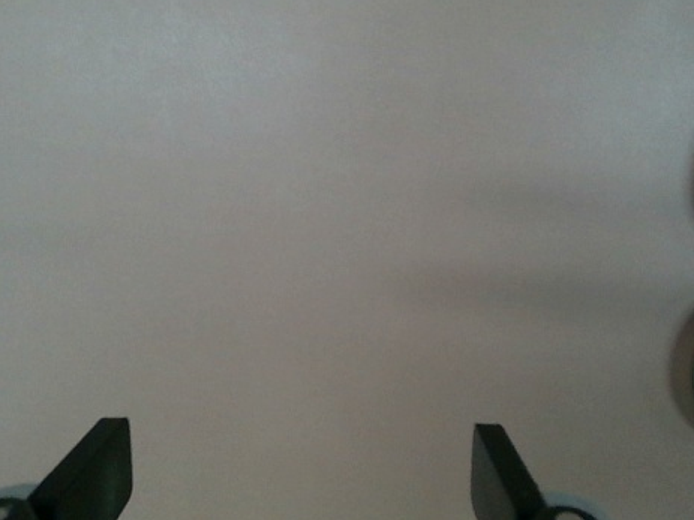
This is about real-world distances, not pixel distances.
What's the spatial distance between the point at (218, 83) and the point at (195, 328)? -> 25.8 cm.
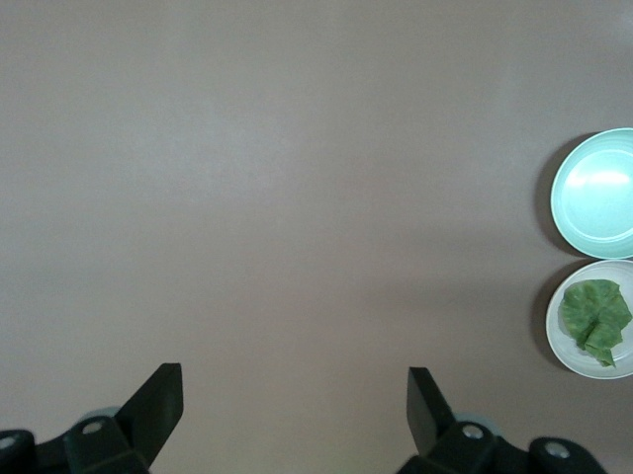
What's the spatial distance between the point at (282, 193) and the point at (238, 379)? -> 33.5 cm.
